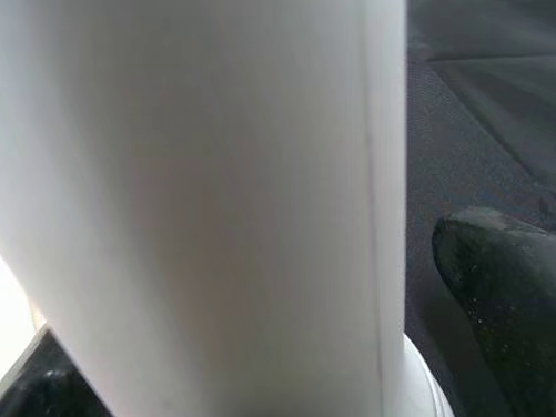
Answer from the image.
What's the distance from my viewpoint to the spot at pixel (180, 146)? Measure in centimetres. 4.9 centimetres
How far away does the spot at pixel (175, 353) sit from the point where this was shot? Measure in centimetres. 6.2 centimetres
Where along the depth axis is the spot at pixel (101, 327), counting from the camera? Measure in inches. 2.4 inches
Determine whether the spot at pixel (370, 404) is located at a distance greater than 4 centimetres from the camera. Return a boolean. true
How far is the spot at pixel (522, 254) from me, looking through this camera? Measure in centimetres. 7.0 centimetres
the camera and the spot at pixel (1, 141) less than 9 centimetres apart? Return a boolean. true
